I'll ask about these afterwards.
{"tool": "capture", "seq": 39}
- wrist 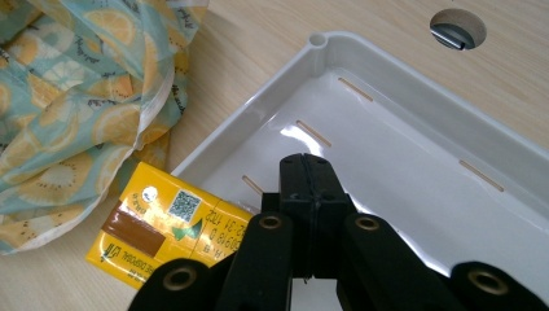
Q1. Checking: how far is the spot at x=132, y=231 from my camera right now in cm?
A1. 10.2

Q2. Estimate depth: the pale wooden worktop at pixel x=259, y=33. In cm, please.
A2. 26.9

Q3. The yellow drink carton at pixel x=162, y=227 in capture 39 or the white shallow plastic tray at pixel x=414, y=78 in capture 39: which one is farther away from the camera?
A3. white shallow plastic tray

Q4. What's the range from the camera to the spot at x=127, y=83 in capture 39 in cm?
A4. 21.6

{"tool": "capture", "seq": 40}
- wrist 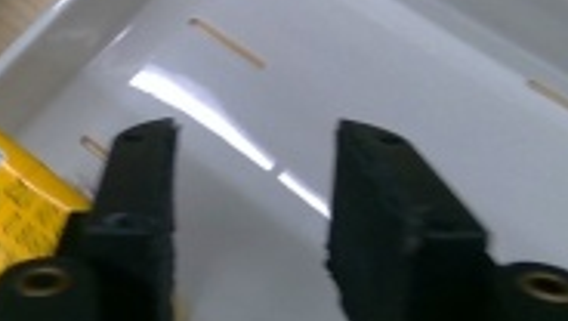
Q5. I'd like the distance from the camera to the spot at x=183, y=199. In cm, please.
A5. 23.3

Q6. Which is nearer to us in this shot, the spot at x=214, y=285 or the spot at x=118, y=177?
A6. spot at x=118, y=177

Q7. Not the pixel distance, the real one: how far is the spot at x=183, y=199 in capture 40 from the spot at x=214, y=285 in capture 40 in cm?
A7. 3.1

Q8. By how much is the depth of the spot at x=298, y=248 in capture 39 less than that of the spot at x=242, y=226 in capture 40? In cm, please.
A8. 15.1

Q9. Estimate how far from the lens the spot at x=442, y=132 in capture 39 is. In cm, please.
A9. 21.7

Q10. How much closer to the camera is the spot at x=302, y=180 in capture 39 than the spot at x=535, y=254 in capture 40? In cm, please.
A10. 14.7

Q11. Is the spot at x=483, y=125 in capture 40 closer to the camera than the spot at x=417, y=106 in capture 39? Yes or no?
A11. no

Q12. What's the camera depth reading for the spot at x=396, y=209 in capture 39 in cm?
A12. 20.3

